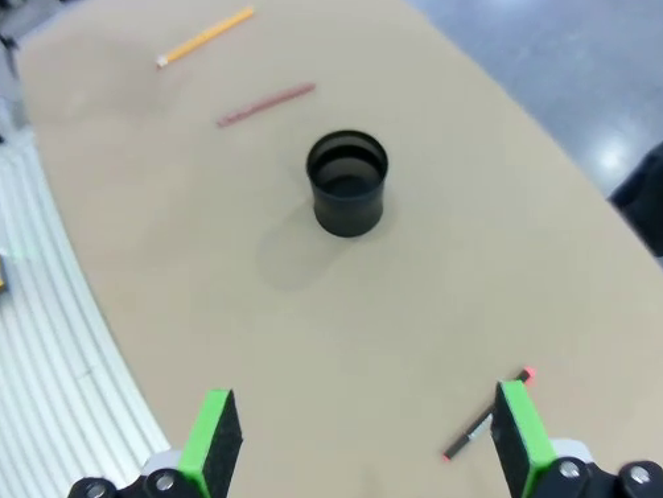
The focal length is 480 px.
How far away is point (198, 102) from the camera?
2.098 ft

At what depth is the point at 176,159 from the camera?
0.608m

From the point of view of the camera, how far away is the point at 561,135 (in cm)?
169.3

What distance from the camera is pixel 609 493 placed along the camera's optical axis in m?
0.085

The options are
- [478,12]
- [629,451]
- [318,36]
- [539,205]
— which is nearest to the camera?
[629,451]

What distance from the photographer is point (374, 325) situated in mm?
518

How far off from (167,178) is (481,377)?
1.487 ft

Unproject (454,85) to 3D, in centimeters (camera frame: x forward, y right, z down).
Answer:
(63.1, 17.0, -23.0)

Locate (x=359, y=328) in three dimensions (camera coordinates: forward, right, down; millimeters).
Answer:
(518, 31, 86)

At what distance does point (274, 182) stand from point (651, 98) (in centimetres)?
202.0

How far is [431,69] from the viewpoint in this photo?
2.106 ft

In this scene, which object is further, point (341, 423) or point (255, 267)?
point (255, 267)

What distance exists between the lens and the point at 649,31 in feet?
6.367

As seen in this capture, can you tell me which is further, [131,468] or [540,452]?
[131,468]

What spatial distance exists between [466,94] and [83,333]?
664 millimetres

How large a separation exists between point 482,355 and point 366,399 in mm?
136

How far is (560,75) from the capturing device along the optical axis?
1.807 m

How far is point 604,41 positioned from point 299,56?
1.966m

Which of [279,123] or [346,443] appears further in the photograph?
[279,123]

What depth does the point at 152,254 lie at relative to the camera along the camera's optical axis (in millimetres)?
561

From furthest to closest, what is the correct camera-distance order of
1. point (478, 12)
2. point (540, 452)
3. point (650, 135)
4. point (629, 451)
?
1. point (478, 12)
2. point (650, 135)
3. point (629, 451)
4. point (540, 452)

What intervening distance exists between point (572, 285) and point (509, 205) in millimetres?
126

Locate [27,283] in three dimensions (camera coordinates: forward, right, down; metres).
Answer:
(0.700, -0.516, 0.054)
